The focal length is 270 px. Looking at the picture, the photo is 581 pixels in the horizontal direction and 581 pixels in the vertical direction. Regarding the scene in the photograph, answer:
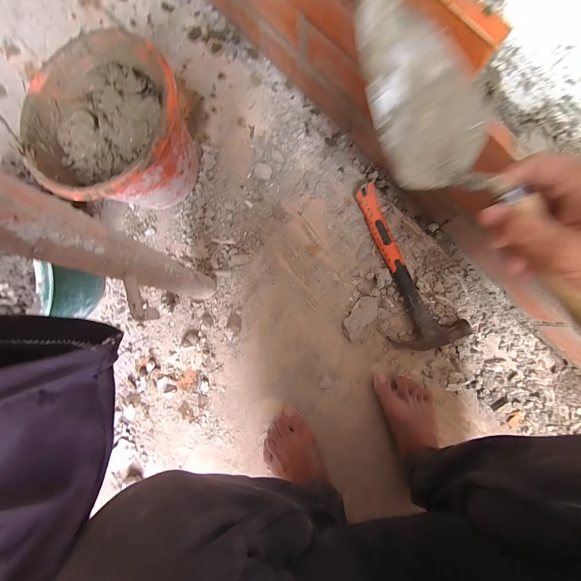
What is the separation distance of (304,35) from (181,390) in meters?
0.65

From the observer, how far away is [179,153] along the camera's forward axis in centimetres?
42.4

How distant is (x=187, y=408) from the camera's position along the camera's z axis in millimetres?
503

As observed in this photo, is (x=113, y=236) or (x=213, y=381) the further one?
(x=213, y=381)

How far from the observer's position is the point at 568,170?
176mm

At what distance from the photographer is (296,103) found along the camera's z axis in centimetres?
53.5

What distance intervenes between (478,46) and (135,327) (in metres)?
0.63

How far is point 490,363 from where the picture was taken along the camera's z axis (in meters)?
0.47

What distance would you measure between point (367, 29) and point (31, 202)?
256 mm

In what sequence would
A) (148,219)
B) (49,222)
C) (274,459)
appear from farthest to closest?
(148,219), (274,459), (49,222)

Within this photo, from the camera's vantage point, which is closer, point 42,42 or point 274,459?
point 274,459

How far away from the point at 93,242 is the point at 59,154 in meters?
0.37

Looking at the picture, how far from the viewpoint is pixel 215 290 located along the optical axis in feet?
1.69

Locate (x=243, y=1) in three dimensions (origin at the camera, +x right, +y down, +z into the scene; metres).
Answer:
(-0.084, -0.519, 0.475)

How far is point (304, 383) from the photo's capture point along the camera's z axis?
489 millimetres

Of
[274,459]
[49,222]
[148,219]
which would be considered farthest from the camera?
[148,219]

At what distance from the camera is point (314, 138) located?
51.9 cm

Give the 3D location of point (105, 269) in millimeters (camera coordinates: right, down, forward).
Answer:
(-155, -18, 223)

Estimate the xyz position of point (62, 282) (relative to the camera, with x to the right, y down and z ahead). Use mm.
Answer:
(-331, -11, 386)

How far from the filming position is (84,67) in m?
0.41

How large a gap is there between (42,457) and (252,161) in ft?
1.72

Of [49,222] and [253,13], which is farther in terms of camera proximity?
[253,13]

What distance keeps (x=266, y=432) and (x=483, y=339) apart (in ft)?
1.40
